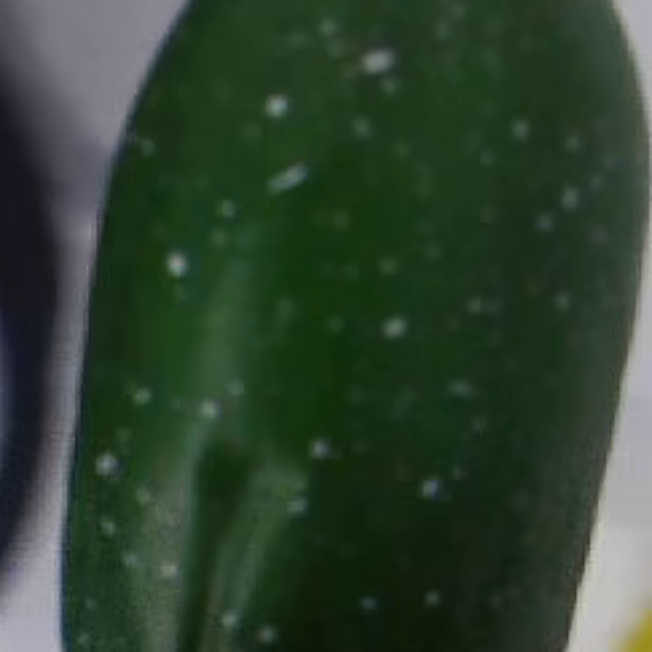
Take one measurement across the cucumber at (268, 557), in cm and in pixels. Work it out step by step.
True size ~ 4.1 cm
Edges: (65, 530), (576, 598)
Apparent size = sqrt((576 - 65)**2 + (598 - 530)**2) = 516 px
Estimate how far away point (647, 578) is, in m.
0.25
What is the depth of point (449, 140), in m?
0.09
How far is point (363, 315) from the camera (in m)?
0.09
